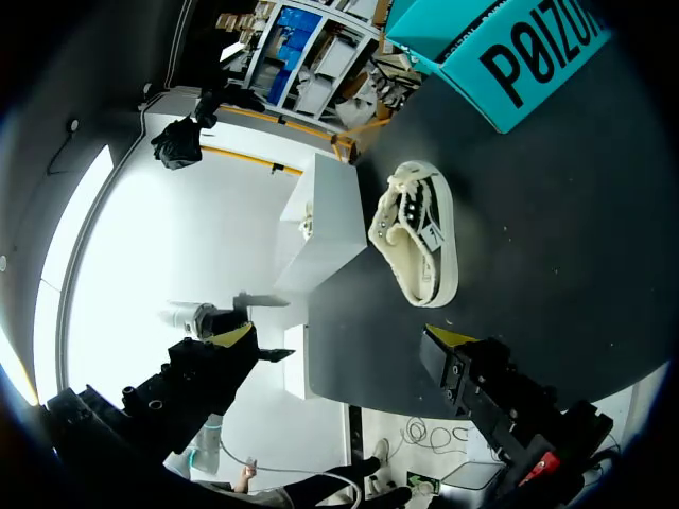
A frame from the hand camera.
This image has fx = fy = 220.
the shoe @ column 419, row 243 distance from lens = 28.0cm
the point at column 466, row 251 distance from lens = 28.8cm
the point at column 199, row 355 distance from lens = 6.7cm
